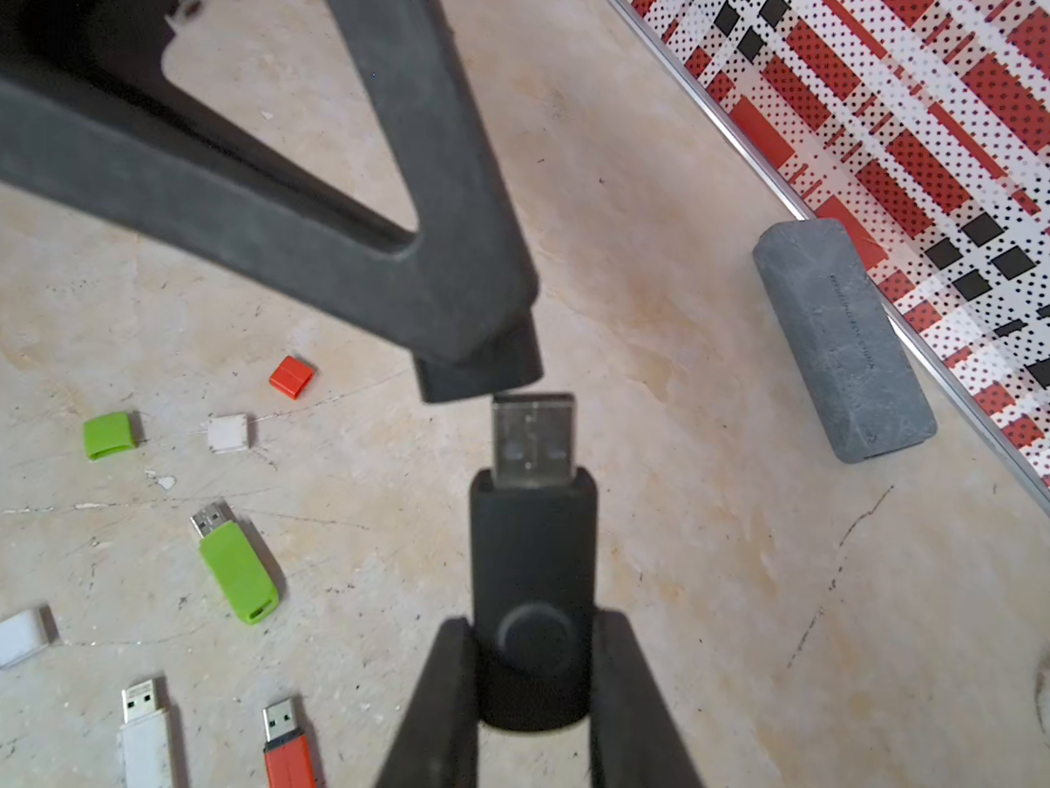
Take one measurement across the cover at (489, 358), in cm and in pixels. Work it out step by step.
Real size ≈ 1.7 cm
Edges: (417, 376), (539, 347)
Size in the image = √((539 − 417)² + (376 − 347)²) = 125 px
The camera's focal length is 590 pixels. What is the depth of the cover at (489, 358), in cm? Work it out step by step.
Distance from the camera = focal length × real size / size in the image = 590 × 1.7 / 125 = 8.0 cm
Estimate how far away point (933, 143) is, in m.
0.43
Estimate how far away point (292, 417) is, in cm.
31.5
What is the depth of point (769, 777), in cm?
30.6
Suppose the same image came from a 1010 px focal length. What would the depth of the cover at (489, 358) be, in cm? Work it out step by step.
Distance from the camera = focal length × real size / size in the image = 1010 × 1.7 / 125 = 13.7 cm
